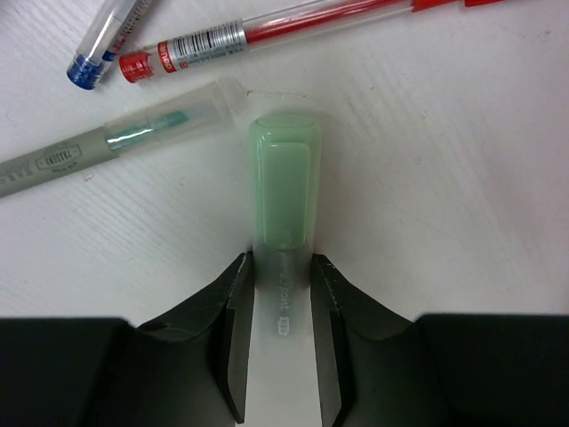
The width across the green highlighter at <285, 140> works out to 2 cm.
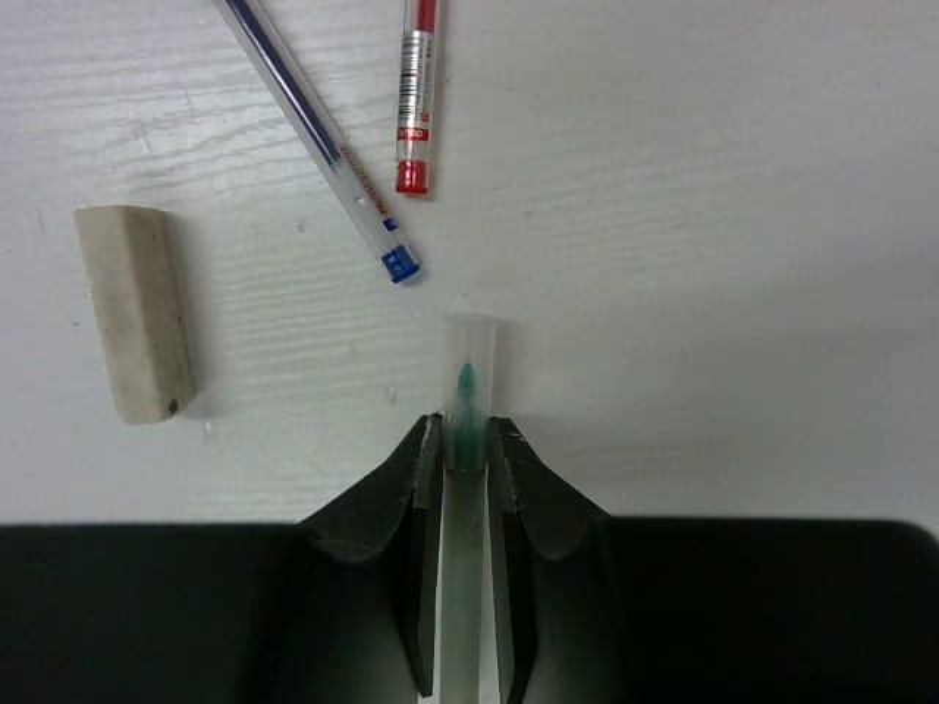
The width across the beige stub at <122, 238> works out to 2 cm.
